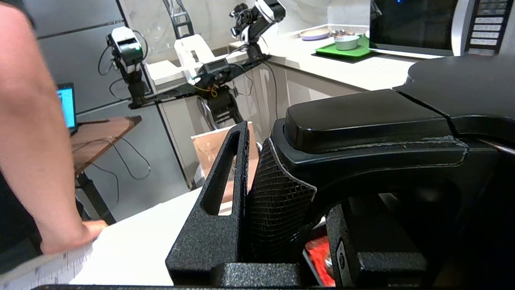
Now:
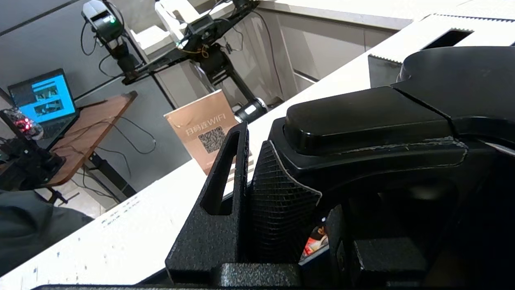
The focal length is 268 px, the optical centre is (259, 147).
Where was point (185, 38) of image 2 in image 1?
[198, 76]
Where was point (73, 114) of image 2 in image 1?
[72, 128]
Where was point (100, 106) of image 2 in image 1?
[101, 125]
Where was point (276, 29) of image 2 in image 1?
[283, 83]
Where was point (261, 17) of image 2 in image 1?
[271, 69]
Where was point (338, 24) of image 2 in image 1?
[343, 86]
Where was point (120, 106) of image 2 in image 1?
[122, 128]
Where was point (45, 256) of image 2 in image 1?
[19, 271]
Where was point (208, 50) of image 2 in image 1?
[218, 90]
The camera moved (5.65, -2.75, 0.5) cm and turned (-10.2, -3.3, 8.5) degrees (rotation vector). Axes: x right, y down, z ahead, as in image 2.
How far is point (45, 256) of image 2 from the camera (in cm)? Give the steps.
Same point in image 1: (19, 271)
Lens distortion: small
With the camera's turn undone = (19, 271) rotated by (10.2, 3.3, -8.5) degrees = (76, 242)
Shift in x = 76 - 45 = 31 px
Pixels from centre = 76 - 259 = -183 px
Depth = (focal length · move right - pixels from centre · move ahead) / shift = (268 · 5.65 - (-183) · 0.5) / 31 = (1514.2 - (-91.5)) / 31 = 1605.7 / 31 = 51.8 cm
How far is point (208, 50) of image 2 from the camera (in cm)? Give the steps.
Same point in image 1: (218, 90)
Lens distortion: small
With the camera's turn undone = (218, 90) rotated by (10.2, 3.3, -8.5) degrees = (220, 45)
Shift in x = 220 - 208 = 12 px
Pixels from centre = 220 - 259 = -39 px
Depth = (focal length · move right - pixels from centre · move ahead) / shift = (268 · 5.65 - (-39) · 0.5) / 12 = (1514.2 - (-19.5)) / 12 = 1533.7 / 12 = 127.8 cm
